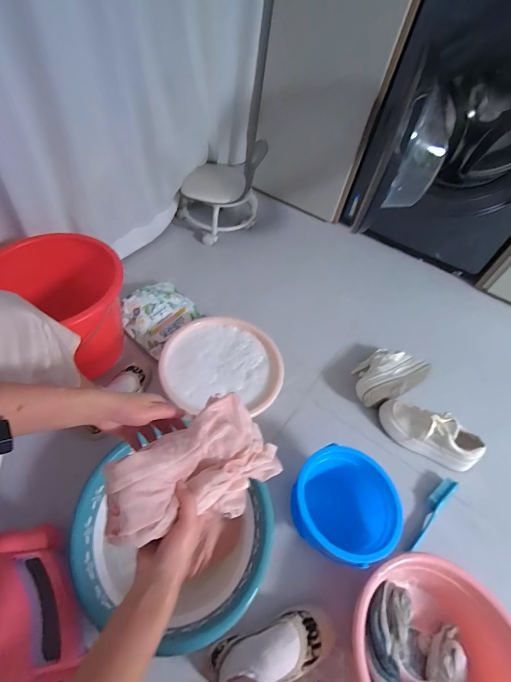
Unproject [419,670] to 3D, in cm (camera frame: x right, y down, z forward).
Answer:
(30.3, 61.7, 68.9)

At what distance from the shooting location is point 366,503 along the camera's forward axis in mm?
753

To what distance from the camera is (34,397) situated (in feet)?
1.292

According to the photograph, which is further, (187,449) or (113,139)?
(113,139)

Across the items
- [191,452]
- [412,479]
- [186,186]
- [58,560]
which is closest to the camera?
[191,452]

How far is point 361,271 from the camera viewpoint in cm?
152.4

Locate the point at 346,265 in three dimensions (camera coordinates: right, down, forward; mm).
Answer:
(402, -347, 1530)

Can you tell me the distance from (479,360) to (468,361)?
0.128 ft

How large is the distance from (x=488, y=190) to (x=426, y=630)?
1.289 meters

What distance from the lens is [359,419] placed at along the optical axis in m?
0.993

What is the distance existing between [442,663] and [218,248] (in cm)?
131.6

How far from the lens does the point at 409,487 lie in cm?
89.3

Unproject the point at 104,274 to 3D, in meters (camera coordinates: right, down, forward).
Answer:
(-0.420, -0.187, 0.883)

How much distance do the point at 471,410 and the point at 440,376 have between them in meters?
0.199

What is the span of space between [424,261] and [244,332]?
93.0 centimetres

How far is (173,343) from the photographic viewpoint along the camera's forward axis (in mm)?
928

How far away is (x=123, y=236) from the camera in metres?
1.147

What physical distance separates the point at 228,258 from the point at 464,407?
1266 mm

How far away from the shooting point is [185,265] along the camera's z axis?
1328 mm

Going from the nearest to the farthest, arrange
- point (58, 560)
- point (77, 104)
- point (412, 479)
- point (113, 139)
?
point (58, 560) → point (77, 104) → point (113, 139) → point (412, 479)

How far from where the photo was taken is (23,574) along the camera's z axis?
0.518 m

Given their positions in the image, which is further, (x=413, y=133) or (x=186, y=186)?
(x=186, y=186)

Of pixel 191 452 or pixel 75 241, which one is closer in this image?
pixel 191 452
